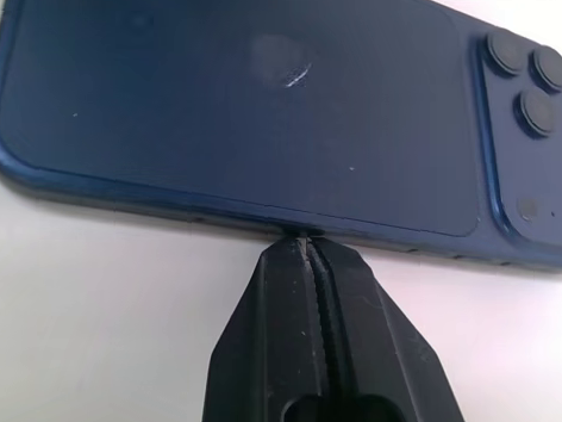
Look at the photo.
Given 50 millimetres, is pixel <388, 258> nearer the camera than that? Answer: no
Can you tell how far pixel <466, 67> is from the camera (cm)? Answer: Looks like 13.5 centimetres.
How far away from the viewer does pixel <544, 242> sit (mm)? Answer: I'd estimate 132 millimetres.
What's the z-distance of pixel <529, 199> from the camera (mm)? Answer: Depth: 134 millimetres.
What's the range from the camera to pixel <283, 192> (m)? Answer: I'd estimate 0.098 metres.
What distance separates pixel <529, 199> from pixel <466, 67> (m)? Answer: Estimated: 0.041 metres.
